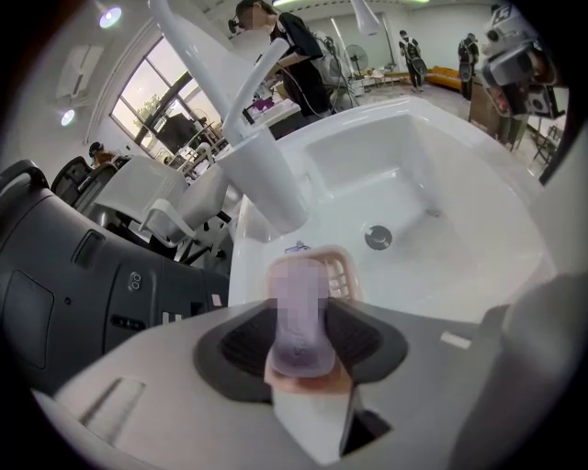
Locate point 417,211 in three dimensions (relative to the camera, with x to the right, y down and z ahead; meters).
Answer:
(0.277, -0.051, 0.253)

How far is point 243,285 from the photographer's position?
0.133 metres

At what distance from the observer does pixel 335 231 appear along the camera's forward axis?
0.312 m

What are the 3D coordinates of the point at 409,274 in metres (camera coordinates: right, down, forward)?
(0.224, 0.080, 0.222)

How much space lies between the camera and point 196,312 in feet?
1.239

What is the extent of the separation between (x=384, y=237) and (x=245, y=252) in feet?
0.902

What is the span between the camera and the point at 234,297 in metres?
0.128

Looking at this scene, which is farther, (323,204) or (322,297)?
(323,204)

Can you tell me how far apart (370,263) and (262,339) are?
246 mm

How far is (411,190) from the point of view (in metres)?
0.272

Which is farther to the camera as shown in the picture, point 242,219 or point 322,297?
point 242,219

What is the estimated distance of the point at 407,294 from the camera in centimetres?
20.9

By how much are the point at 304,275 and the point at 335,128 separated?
0.317m

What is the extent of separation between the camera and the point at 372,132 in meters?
0.249

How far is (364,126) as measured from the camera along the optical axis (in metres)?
0.241

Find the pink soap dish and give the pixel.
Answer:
(344, 274)

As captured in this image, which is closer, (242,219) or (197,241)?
(242,219)

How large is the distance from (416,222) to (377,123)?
0.239m
